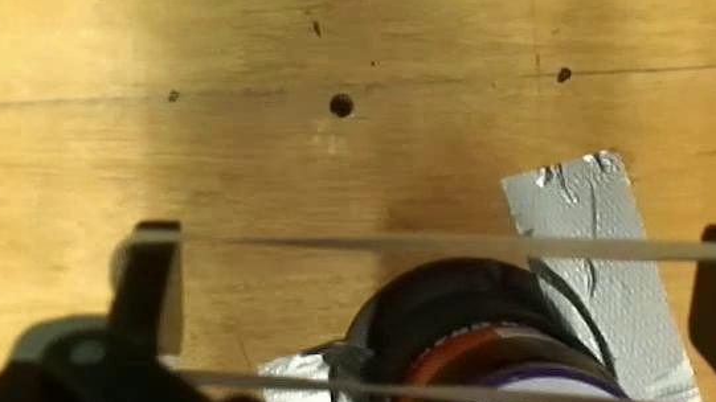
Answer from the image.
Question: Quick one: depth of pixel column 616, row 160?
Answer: 40.6 centimetres

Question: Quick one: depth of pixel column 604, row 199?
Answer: 40.6 centimetres

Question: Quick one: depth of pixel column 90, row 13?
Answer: 39.5 centimetres

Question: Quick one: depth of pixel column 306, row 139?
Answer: 40.0 centimetres

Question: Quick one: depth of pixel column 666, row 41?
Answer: 40.6 centimetres

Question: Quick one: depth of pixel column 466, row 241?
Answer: 39.9 centimetres

